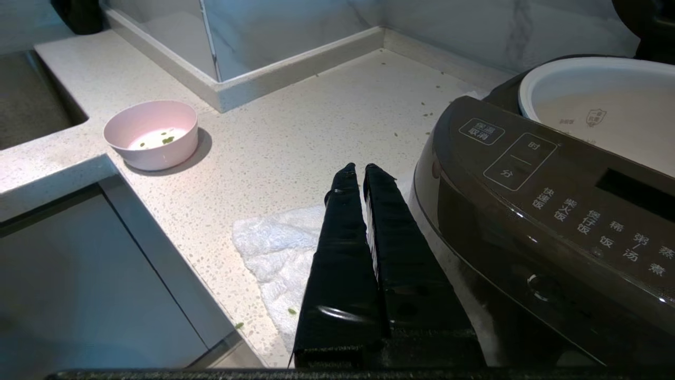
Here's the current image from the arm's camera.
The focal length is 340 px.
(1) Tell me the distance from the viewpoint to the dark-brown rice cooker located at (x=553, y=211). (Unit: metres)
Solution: around 0.152 metres
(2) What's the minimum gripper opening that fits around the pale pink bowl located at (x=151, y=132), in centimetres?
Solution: around 11.5 centimetres
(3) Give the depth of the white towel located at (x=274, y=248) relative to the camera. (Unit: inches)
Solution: around 13.8 inches
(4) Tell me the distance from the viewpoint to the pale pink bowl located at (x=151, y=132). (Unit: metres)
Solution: around 0.497 metres
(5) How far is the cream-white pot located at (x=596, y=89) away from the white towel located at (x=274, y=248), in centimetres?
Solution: around 36.7 centimetres
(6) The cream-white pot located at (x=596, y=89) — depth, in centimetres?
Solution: around 34.2 centimetres
